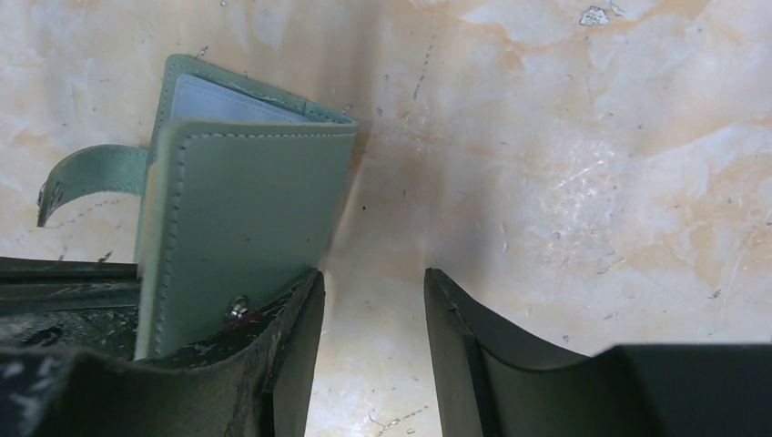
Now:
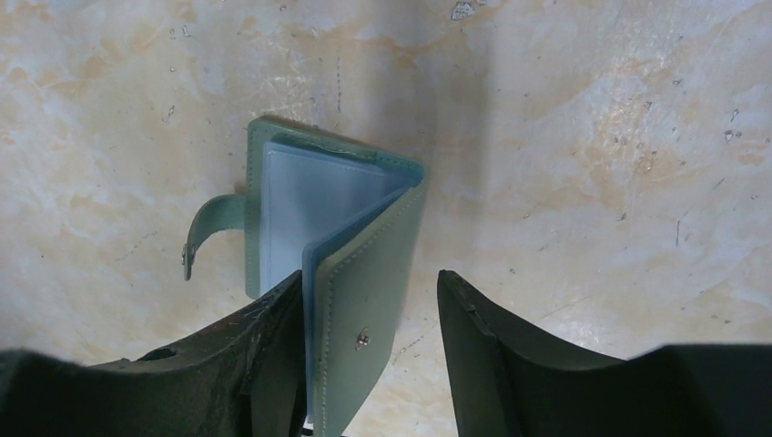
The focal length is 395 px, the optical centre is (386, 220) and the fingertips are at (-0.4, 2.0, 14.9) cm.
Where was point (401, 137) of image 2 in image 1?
[478, 144]
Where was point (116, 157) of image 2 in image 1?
[105, 93]
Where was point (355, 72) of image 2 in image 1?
[449, 56]
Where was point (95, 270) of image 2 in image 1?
[7, 237]
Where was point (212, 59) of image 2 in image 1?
[280, 3]
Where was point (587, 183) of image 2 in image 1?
[684, 245]
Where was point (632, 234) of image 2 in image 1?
[721, 318]
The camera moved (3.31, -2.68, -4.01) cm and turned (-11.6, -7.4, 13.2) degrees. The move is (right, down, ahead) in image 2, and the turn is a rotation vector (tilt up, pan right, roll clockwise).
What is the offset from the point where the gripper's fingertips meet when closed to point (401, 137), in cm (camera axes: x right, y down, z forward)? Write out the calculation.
Same point in image 1: (478, 144)
Lens distortion: small
With the camera's turn undone = (478, 144) rotated by (11.6, 7.4, -13.2) degrees = (510, 24)
Parallax in y = 24 - 137 = -113 px
Pixels from centre = 24 - 220 = -196 px
Depth = (focal length * move down - pixels from centre * move ahead) / parallax = (395 * (-2.68) - (-196) * (-4.01)) / (-113) = (-1058.6 - 785.96) / (-113) = -1844.56 / (-113) = 16.3 cm
Right of the camera = (x - centre x) * depth / focal length = (401 - 386) * 16.3 / 395 = 0.6 cm
Down from the camera = (y - centre y) * depth / focal length = (137 - 220) * 16.3 / 395 = -3.4 cm
From the fingertips = (right, down, depth) - fingertips = (0.6, -3.4, 16.3) - (-0.4, 2.0, 14.9) = (1.0, -5.4, 1.4) cm
Between the fingers? no
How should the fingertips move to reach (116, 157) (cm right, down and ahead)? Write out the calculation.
Same point in image 1: (105, 93)
Lens distortion: small
With the camera's turn undone = (105, 93) rotated by (11.6, 7.4, -13.2) degrees = (130, 77)
Parallax in y = 77 - 157 = -80 px
Pixels from centre = 77 - 220 = -143 px
Depth = (focal length * move down - pixels from centre * move ahead) / parallax = (395 * (-2.68) - (-143) * (-4.01)) / (-80) = (-1058.6 - 573.43) / (-80) = -1632.03 / (-80) = 20.4 cm
Right of the camera ~ -14.1 cm
Down from the camera ~ -3.3 cm
From the fingertips = (right, down, depth) - fingertips = (-14.1, -3.3, 20.4) - (-0.4, 2.0, 14.9) = (-13.7, -5.3, 5.5) cm
Between the fingers? no
